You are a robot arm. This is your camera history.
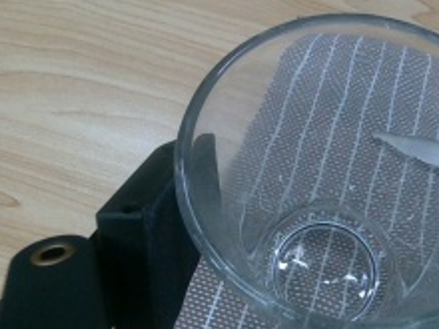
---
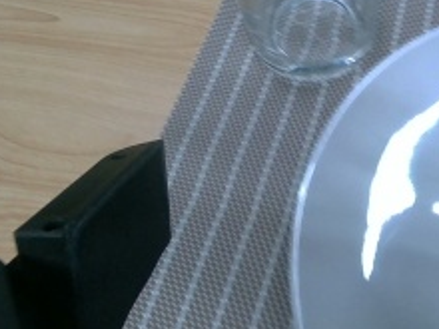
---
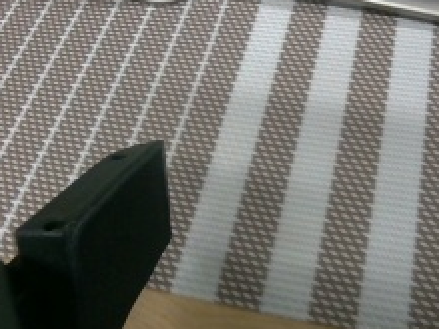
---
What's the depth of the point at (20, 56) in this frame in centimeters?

15.7cm

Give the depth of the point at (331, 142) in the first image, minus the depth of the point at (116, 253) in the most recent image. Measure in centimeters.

4.1cm

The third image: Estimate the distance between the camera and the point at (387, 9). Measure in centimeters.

12.7cm

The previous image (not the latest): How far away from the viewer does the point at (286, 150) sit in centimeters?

17.5cm

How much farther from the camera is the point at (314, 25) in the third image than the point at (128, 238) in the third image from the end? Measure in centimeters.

6.0cm

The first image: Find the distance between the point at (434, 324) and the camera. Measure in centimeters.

5.9cm

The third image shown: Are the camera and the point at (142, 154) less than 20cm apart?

yep

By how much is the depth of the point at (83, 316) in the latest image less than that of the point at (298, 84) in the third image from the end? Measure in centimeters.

2.3cm

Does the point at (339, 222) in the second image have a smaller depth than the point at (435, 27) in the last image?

nope

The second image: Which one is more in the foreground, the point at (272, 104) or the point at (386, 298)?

the point at (386, 298)

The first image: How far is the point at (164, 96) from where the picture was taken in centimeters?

22.7cm

